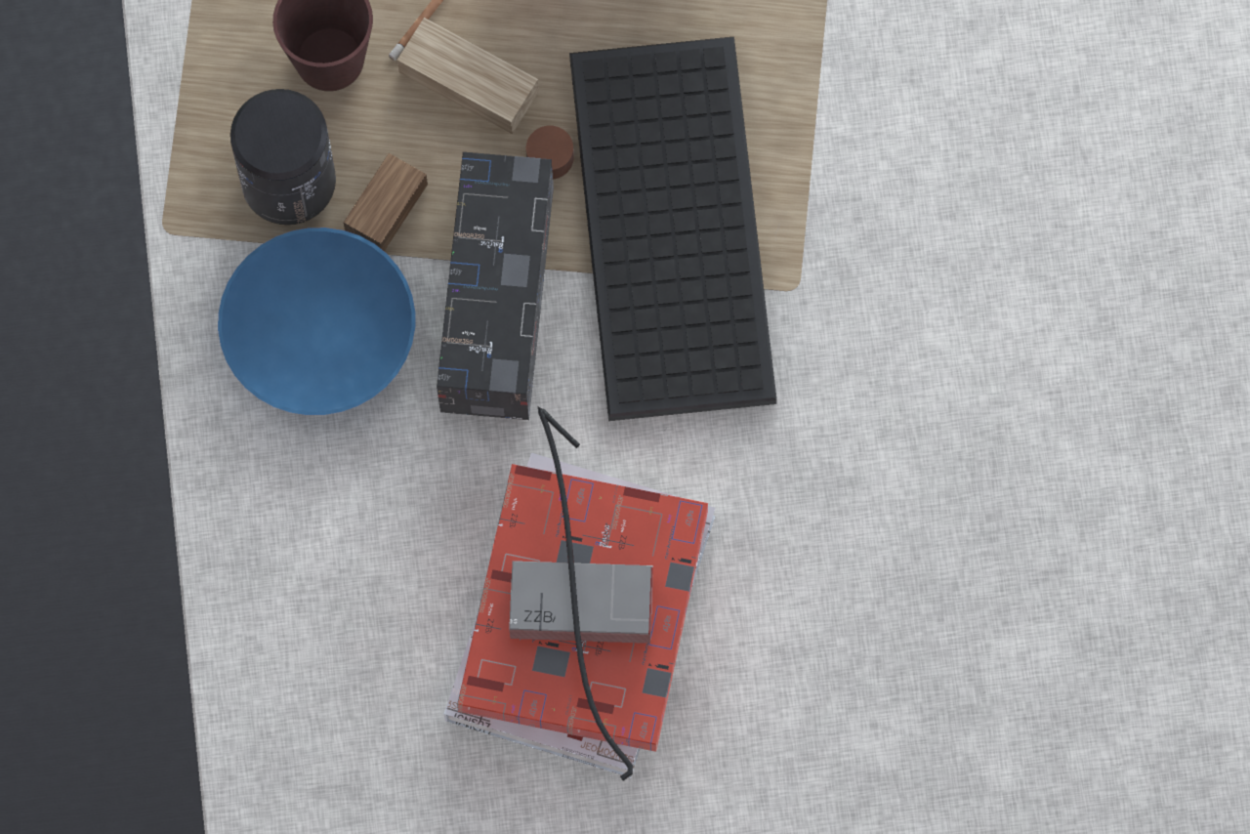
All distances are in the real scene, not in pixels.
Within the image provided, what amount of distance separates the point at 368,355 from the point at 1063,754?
615mm

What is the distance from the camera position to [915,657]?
3.875 meters

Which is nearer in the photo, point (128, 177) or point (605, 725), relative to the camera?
point (605, 725)

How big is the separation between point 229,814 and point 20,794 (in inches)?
34.21

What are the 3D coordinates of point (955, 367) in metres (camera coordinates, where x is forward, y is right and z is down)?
(3.943, 0.255, -0.038)

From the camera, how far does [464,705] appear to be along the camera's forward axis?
150.38 inches

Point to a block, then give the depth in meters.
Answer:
[386, 201], 3.962 meters

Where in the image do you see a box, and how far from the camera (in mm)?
(552,666), 3828 mm

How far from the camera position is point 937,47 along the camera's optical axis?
4.023 m

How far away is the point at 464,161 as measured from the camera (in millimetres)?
3926

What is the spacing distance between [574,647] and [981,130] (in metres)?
0.535

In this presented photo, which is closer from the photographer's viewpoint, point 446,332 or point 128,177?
point 446,332

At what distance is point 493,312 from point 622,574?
0.231m

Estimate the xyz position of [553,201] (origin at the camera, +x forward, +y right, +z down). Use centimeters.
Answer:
(398.6, -5.6, -16.8)

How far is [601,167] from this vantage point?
3976 millimetres

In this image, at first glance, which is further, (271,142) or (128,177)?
(128,177)

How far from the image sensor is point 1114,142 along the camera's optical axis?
13.115 ft

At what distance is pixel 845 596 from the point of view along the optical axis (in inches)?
153.13

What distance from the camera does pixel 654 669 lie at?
3.826 meters
